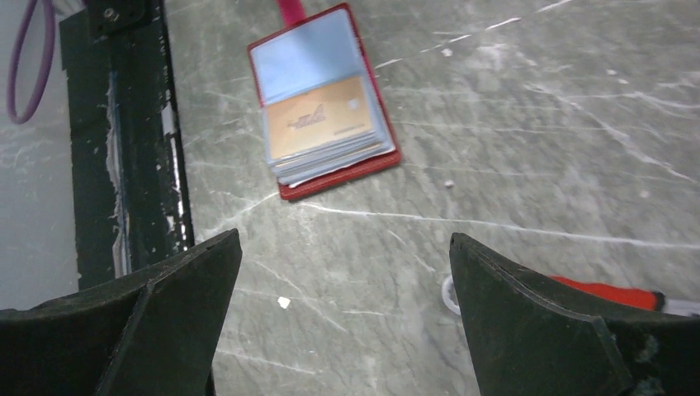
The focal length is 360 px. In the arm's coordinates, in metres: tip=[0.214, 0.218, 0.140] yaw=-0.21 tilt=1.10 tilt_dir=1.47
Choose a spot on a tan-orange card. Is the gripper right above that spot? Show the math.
Tan-orange card: at (319, 117)
Going straight down, the gripper lands at: (389, 256)
Gap right in the picture ≈ -0.050 m
Gap up in the picture ≈ 0.110 m
Picture right, in the arm's axes = (cos(yaw), sin(yaw)) = (cos(-0.21), sin(-0.21)) = (0.978, -0.208)
Picture up, in the arm's axes = (-sin(yaw), cos(yaw)) = (0.208, 0.978)
Move = gap right × picture right + gap up × picture up = -0.050 × (0.978, -0.208) + 0.110 × (0.208, 0.978) = (-0.026, 0.118) m
Target = tip + move = (0.214, 0.218) + (-0.026, 0.118) = (0.188, 0.336) m
Distance to move = √((-0.026)² + 0.118²) = 0.121 m
Lined up (within 0.02 m)? 0.121 ≥ 0.02, so no
